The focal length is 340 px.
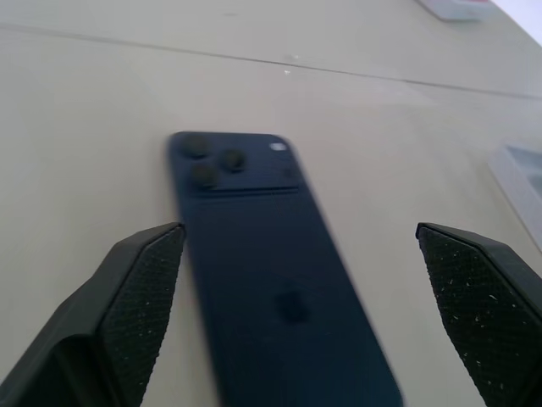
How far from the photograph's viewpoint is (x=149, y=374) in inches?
2.86

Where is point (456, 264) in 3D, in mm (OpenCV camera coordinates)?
(45, 14, 81)

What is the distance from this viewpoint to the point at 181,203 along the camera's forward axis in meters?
0.156

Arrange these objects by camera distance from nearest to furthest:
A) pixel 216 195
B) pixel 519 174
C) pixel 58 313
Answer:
1. pixel 58 313
2. pixel 216 195
3. pixel 519 174

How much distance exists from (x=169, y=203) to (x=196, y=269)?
40 millimetres

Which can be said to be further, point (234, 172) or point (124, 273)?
point (234, 172)

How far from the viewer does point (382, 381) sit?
142 millimetres

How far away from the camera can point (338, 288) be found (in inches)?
6.40

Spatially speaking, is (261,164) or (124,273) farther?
(261,164)

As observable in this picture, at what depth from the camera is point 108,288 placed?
2.47 inches

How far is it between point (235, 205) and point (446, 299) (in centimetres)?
10.7

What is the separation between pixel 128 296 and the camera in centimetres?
6.5

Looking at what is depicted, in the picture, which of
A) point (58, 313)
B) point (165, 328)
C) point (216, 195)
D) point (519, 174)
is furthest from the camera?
point (519, 174)

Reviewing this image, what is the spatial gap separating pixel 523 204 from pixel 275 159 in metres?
0.216

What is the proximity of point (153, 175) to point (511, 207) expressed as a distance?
11.20 inches

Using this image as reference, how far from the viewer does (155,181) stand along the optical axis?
16.8 centimetres

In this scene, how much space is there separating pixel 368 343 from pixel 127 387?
0.380 feet

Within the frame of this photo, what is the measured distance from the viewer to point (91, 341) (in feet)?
0.181

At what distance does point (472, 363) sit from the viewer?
74 millimetres

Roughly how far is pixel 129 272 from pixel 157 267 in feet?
0.043

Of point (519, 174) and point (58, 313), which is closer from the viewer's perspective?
point (58, 313)

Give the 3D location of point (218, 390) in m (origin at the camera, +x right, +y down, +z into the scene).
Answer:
(-0.019, 0.066, 0.117)

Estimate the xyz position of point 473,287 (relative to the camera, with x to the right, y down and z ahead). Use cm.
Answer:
(4.5, 1.9, 7.4)
